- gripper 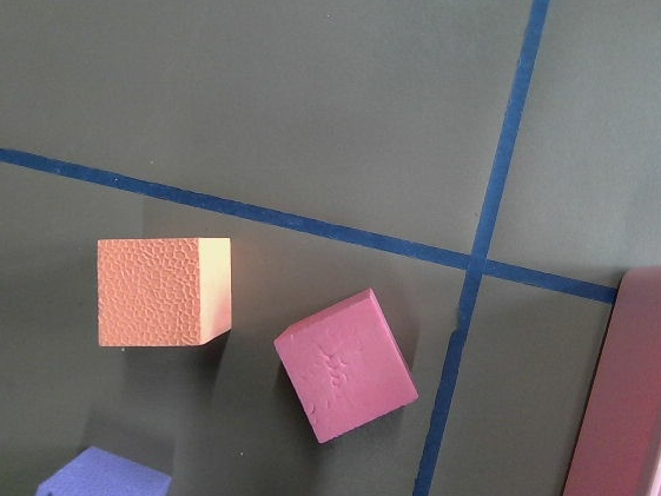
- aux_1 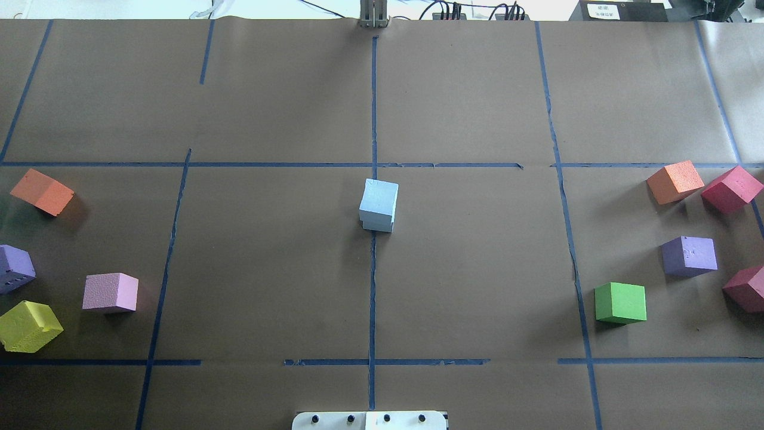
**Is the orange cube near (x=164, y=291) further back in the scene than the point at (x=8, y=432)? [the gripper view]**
no

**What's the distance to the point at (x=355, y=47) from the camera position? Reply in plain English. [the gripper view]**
It's roughly 351 mm from the lens.

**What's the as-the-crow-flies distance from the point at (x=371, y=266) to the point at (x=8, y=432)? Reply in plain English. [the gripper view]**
Around 276 mm, point to point.

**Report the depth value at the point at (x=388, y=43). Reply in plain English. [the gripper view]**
Its depth is about 349 mm.

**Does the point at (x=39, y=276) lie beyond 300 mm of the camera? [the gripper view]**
yes

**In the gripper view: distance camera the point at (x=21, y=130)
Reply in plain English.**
372 mm or so.

